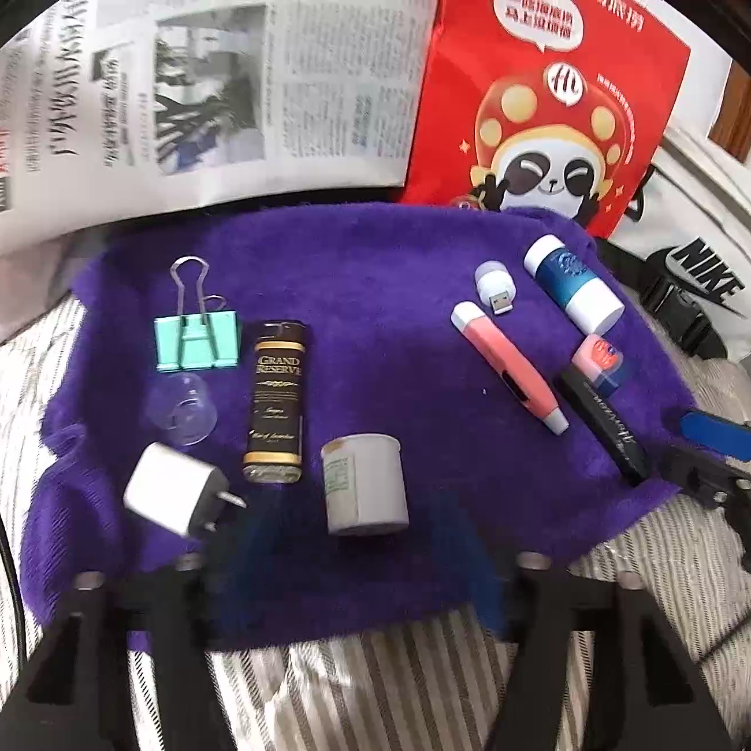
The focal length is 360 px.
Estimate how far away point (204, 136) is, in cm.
13.6
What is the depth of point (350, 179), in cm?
19.1
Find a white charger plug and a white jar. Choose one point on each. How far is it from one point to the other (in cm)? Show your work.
White charger plug: pixel (172, 497), depth ~ 10.5 cm
White jar: pixel (364, 486), depth ~ 11.4 cm
Offset in the image plane ~ 6.5 cm
Depth offset = 11.4 - 10.5 = 0.9 cm
Total distance = sqrt(offset in the image plane**2 + depth offset**2) = sqrt(6.5**2 + 0.9**2) = 6.6 cm
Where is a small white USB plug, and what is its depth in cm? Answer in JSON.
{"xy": [492, 286], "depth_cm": 19.3}
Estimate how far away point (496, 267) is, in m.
0.196
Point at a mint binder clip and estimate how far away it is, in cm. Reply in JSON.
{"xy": [195, 341], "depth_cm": 15.5}
